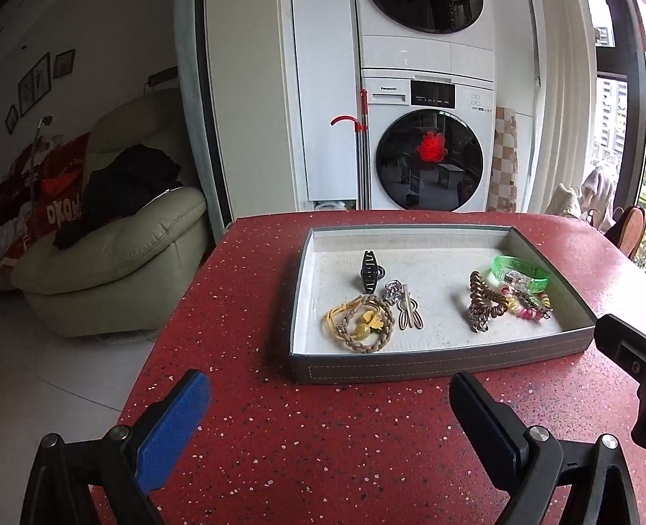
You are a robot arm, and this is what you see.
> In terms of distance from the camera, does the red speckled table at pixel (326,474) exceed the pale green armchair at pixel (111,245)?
no
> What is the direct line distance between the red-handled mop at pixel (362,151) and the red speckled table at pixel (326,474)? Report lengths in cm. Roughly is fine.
It comes to 102 cm.
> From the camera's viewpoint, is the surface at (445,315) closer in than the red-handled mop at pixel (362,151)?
yes
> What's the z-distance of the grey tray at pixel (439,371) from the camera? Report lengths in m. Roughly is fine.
I'd estimate 0.20 m.
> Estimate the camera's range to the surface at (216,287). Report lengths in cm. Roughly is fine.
Estimated at 34 cm.
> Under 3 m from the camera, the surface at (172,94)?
yes
